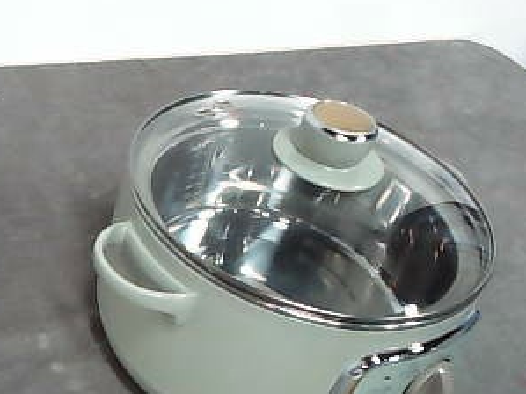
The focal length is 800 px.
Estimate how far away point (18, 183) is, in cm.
68.6
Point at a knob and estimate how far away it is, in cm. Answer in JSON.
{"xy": [431, 389], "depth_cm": 46.6}
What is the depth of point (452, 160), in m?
0.86
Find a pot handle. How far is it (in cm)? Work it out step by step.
Position in the image: (173, 303)
Edges: (100, 234), (181, 323)
Apparent size = √((181 − 100)² + (323 − 234)²) = 120 px
True size ≈ 7.0 cm
Distance = focal length × true size ÷ apparent size = 800 × 7.0 ÷ 120 = 46.7 cm
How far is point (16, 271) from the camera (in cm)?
60.5
